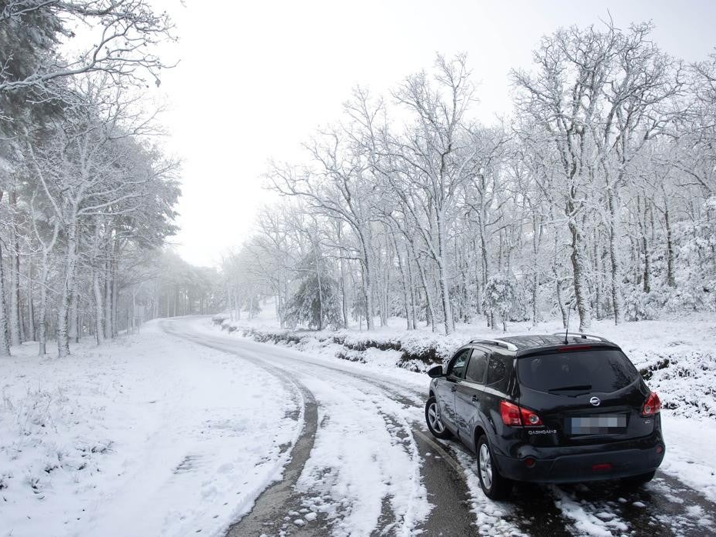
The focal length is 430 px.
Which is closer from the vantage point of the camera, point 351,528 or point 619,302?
point 351,528

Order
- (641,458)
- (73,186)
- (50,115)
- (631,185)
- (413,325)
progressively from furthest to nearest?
1. (413,325)
2. (631,185)
3. (73,186)
4. (50,115)
5. (641,458)

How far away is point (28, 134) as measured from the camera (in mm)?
12991

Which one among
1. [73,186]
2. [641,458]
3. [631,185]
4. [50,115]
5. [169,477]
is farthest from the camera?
[631,185]

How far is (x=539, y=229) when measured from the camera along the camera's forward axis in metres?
30.0

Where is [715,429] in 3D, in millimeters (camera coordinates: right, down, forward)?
(5771, 2595, 6713)

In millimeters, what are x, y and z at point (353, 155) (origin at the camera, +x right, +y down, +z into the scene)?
(-211, -6204, 23392)

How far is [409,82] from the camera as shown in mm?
20103

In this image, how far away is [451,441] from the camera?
22.2ft

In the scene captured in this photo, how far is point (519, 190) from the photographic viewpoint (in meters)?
27.8

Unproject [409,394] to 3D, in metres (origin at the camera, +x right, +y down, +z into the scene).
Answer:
(1.32, 3.18, 10.80)

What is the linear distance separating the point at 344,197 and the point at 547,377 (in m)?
22.1

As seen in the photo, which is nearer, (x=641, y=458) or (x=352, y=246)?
(x=641, y=458)

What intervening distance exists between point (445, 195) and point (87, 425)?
61.9 feet

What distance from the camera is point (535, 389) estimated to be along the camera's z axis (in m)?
4.33

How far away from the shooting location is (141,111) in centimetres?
1971

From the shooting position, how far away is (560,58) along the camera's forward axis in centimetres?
1728

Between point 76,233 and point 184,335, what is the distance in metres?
25.5

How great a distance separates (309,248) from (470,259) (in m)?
13.8

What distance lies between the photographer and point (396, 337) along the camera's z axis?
18.8 metres

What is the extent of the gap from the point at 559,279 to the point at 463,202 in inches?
434

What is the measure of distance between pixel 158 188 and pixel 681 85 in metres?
26.6

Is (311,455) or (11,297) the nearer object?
(311,455)
